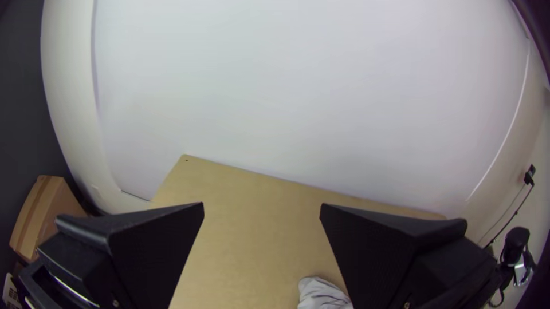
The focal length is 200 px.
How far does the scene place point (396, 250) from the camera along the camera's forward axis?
0.151 feet

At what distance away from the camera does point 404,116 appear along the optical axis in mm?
469

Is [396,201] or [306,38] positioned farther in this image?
[396,201]

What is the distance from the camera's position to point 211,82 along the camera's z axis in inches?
18.66

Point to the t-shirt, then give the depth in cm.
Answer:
[321, 292], 31.7 cm

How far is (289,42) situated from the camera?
401 mm

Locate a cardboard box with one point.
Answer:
(46, 212)

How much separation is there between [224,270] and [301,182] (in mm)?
386

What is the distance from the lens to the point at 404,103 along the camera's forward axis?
0.45 m

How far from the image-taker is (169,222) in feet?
0.23

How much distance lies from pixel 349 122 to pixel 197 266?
0.52m

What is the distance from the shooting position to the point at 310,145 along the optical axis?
56.0cm

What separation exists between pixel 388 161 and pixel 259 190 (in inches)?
17.14

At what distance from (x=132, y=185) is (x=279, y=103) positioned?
75.4 centimetres

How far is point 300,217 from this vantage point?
1.704 feet

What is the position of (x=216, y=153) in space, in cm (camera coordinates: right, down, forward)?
(-14.4, -1.0, 60.7)

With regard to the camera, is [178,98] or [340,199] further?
[340,199]

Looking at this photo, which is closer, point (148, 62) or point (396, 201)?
point (148, 62)

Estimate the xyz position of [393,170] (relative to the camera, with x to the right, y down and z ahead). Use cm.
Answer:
(45.8, 4.7, 58.2)
